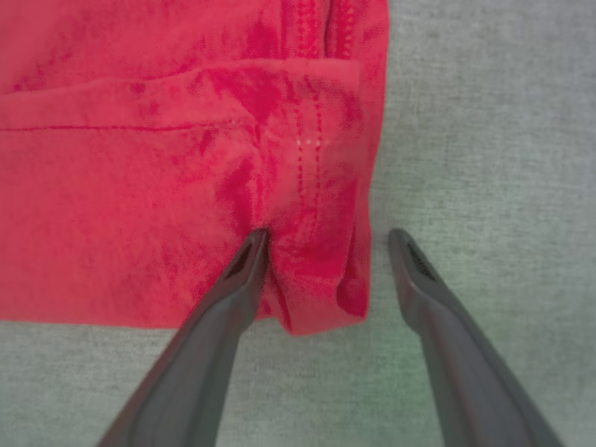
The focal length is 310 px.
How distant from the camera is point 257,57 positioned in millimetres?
92

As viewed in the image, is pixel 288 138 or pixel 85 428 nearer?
pixel 288 138

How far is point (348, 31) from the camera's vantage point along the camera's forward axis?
0.091 m

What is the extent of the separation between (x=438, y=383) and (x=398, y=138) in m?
0.070

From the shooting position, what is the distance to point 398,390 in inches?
4.16

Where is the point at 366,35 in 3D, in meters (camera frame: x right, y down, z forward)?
(0.021, -0.058, 0.091)

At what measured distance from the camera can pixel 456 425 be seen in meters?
0.060

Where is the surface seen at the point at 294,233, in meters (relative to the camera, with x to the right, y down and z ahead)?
(-0.001, 0.003, 0.094)

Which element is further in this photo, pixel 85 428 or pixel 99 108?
pixel 85 428

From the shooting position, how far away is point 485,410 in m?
0.055

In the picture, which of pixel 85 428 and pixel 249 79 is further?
pixel 85 428

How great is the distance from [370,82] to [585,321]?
0.113 metres

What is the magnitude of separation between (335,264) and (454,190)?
0.046 m

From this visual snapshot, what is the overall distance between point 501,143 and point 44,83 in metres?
0.146

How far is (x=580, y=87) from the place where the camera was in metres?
0.091

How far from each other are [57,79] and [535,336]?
0.180 m

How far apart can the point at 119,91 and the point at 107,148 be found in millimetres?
18

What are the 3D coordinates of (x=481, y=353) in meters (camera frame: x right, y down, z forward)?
(0.040, 0.028, 0.063)

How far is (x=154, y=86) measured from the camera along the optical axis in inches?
3.73

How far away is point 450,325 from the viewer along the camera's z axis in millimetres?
70

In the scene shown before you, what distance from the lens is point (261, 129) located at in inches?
3.62
